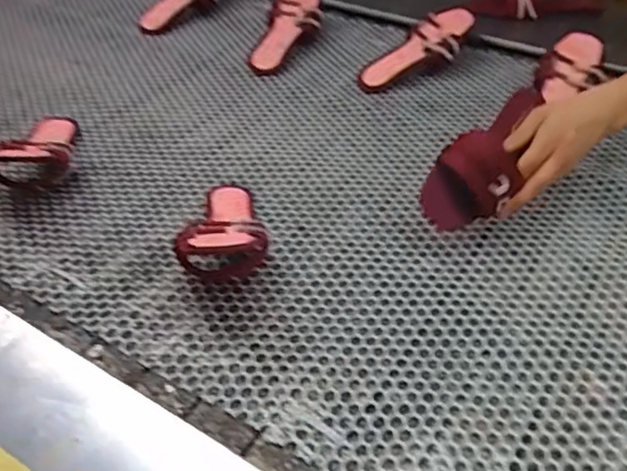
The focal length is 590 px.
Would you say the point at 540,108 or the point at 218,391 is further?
the point at 540,108

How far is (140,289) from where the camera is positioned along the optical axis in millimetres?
670

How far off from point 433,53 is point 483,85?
4.49 inches

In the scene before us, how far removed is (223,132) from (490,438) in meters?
0.632

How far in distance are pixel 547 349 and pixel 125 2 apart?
1187 mm

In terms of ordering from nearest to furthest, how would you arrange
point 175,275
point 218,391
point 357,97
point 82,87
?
point 218,391 → point 175,275 → point 357,97 → point 82,87

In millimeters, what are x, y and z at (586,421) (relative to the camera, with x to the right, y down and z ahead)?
(247, 168, 522)

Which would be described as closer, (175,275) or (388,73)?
(175,275)

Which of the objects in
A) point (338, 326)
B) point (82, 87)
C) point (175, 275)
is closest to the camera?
point (338, 326)

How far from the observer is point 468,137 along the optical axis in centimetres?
68.1

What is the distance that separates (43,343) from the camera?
60.5 cm

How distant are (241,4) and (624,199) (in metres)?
0.926

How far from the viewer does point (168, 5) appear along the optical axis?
128.2 centimetres

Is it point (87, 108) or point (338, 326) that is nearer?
point (338, 326)

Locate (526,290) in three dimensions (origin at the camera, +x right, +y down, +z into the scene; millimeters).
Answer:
(240, 62, 653)

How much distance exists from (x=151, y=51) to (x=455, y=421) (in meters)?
1.003

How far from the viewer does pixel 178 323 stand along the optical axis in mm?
628

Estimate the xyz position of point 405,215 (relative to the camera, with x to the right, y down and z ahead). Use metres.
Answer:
(0.118, -0.025, 0.748)

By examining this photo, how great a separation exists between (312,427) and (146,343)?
196mm

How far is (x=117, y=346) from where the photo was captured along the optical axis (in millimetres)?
605

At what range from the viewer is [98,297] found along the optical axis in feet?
2.163

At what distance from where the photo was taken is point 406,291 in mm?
653

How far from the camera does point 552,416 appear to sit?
1.736ft
